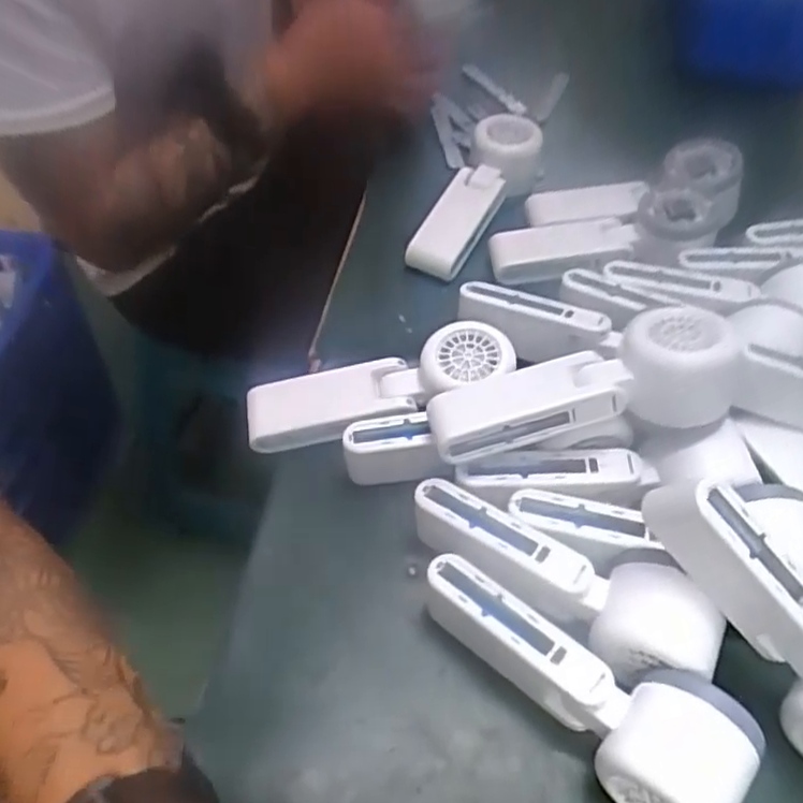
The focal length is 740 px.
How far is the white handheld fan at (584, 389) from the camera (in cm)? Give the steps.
Endpoints: (426, 407), (739, 357)
Actual size ≈ 17.7 cm
Size in pixels = √((739 − 426)² + (407 − 357)²) = 317 px
Depth = focal length × actual size ÷ size in pixels = 740 × 17.7 ÷ 317 = 41.3 cm
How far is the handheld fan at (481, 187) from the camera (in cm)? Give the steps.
Endpoints: (525, 117), (434, 277)
Actual size ≈ 14.3 cm
Size in pixels = √((525 − 434)² + (277 − 117)²) = 184 px
Depth = focal length × actual size ÷ size in pixels = 740 × 14.3 ÷ 184 = 57.5 cm
